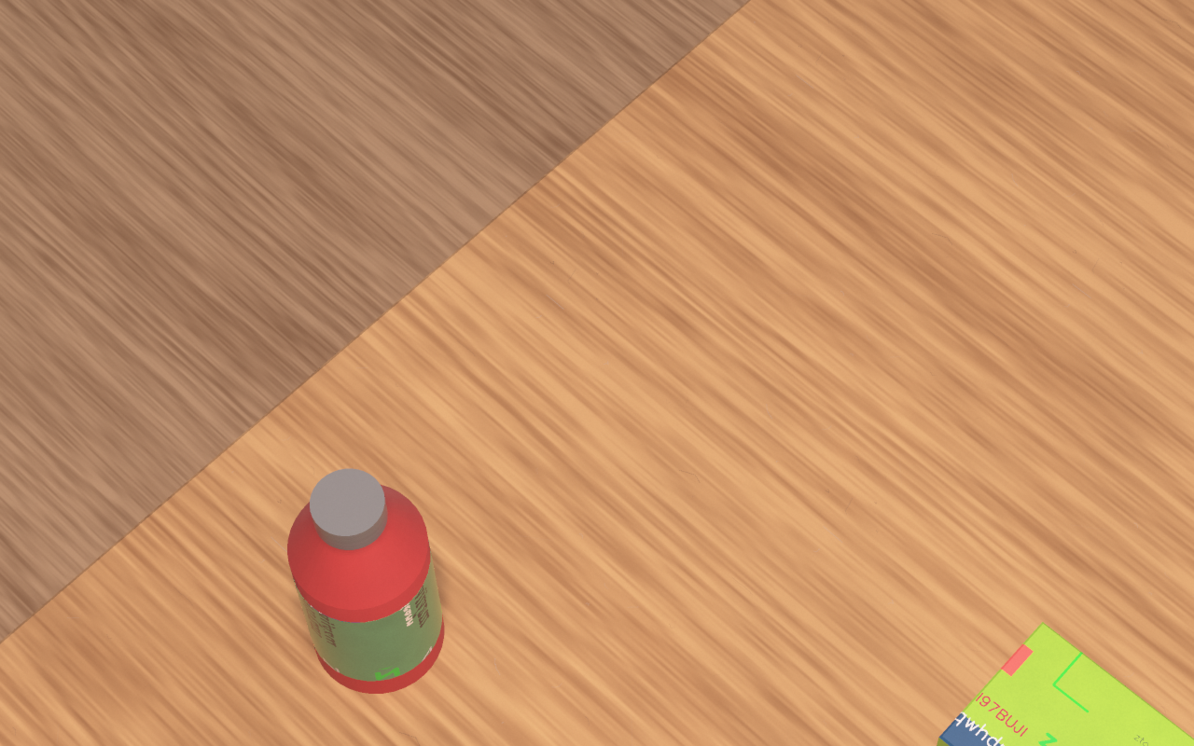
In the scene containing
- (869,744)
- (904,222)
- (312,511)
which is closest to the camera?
(312,511)

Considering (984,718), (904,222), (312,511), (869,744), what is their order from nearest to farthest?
(984,718) → (312,511) → (869,744) → (904,222)

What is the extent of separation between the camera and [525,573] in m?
1.133

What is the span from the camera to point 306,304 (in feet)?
6.368

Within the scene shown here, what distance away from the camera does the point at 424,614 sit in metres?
1.068

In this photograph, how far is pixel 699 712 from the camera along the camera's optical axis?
1.099m

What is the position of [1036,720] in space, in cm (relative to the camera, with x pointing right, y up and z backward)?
(15.3, -12.1, -88.2)

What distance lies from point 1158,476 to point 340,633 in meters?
0.379

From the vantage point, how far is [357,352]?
1191 millimetres

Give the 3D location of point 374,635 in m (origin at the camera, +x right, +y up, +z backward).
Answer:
(-0.092, -0.109, -1.052)

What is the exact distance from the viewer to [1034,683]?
2.915ft

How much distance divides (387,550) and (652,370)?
20.9 centimetres

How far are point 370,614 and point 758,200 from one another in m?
0.316

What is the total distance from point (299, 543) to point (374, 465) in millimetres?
134

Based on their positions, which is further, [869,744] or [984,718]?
[869,744]

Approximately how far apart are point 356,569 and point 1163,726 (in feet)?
1.074

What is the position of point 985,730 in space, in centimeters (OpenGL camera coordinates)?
(13.5, -12.4, -88.0)

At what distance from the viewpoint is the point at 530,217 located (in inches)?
48.24

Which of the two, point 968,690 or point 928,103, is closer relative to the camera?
point 968,690

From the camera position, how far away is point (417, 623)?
41.93 inches

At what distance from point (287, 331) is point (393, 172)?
6.40 inches

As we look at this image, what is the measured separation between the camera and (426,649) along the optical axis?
3.588 ft
